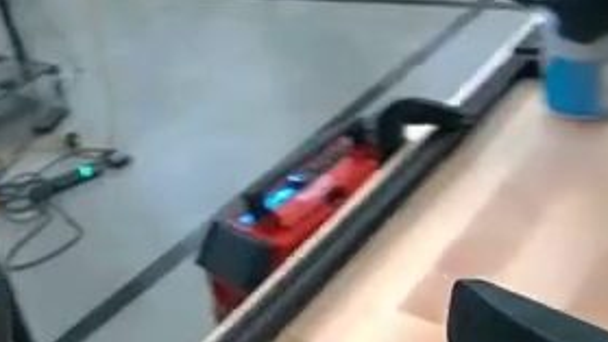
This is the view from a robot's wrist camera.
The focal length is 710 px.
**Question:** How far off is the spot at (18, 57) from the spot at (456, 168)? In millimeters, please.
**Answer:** about 3163 millimeters

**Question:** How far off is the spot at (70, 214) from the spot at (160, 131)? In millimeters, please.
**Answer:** about 579 millimeters

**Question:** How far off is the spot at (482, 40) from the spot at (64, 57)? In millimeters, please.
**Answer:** about 2147 millimeters

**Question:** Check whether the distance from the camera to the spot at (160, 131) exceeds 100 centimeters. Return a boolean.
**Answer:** true

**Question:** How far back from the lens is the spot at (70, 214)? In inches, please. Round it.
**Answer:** about 92 inches

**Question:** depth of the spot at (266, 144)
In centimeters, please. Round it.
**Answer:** about 254 centimeters

